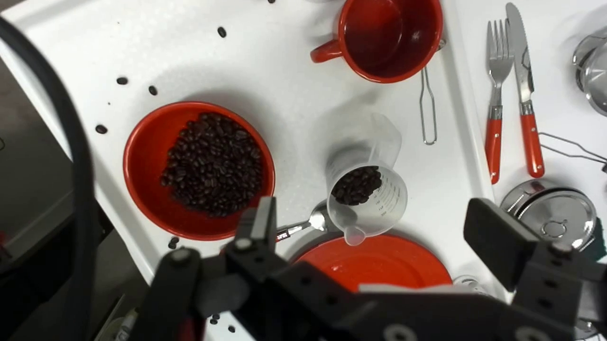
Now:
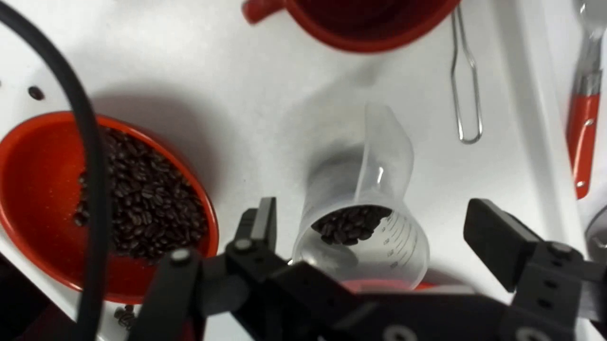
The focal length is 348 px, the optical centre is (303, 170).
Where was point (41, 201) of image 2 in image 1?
[145, 164]
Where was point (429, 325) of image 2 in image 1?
on the gripper
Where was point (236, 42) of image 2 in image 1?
[294, 70]
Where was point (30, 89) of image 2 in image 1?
[149, 88]
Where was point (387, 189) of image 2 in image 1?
[383, 161]
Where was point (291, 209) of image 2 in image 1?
[313, 181]
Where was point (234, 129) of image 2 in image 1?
[283, 124]
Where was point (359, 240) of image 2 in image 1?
[359, 203]
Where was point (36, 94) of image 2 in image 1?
[153, 90]
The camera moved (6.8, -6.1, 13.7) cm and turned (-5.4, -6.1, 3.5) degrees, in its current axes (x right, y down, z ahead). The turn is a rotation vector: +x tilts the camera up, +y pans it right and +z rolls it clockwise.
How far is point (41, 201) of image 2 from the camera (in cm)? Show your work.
Match in image 1: (145, 164)
Lens distortion: small
With the camera's turn undone = (145, 164) rotated by (5.4, 6.1, -3.5) degrees = (186, 140)
Disparity in x = 186 - 41 = 145 px
Pixels from centre = 186 - 303 = -117 px
Depth = (focal length * move right - pixels from centre * move ahead) / disparity = (348 * 6.8 - (-117) * 13.7) / 145 = (2366.4 - (-1602.9)) / 145 = 3969.3 / 145 = 27.4 cm
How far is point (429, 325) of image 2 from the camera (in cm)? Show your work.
Match in image 1: it moves with the camera, so can't triangulate
Estimated depth: about 8.4 cm
